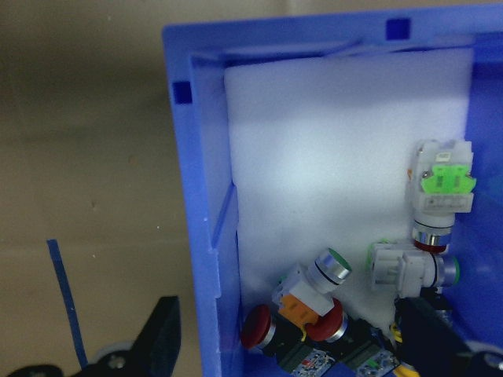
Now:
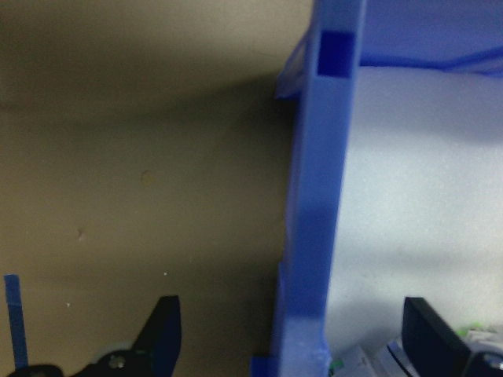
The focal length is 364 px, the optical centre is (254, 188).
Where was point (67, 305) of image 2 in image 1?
[93, 256]
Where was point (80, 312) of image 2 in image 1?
[102, 260]
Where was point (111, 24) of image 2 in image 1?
[87, 60]
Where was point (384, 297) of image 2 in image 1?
[310, 226]
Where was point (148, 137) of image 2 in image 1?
[125, 134]
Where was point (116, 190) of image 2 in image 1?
[111, 173]
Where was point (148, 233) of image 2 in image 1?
[137, 200]
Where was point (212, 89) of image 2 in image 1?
[163, 94]
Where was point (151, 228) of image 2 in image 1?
[139, 197]
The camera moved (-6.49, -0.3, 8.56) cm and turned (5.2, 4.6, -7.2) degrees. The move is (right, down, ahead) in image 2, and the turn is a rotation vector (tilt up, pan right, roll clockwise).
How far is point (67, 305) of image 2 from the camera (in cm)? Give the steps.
Same point in image 1: (93, 256)
Lens distortion: small
Corrected for the turn = (93, 256) rotated by (-5.2, -4.6, 7.2) degrees = (43, 270)
Shift in y = 270 − 305 = -35 px
Pixels from centre = 270 − 188 = 82 px
Depth = (focal length × move down − pixels from centre × move ahead) / shift = (364 × (-0.3) − 82 × 8.56) / (-35) = (-109.2 − 701.92) / (-35) = -811.12 / (-35) = 23.2 cm
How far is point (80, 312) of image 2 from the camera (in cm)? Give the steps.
Same point in image 1: (102, 260)
Lens distortion: small
Corrected for the turn = (102, 260) rotated by (-5.2, -4.6, 7.2) degrees = (52, 276)
Shift in y = 276 − 312 = -36 px
Pixels from centre = 276 − 188 = 88 px
Depth = (focal length × move down − pixels from centre × move ahead) / shift = (364 × (-0.3) − 88 × 8.56) / (-36) = (-109.2 − 753.28) / (-36) = -862.48 / (-36) = 24.0 cm
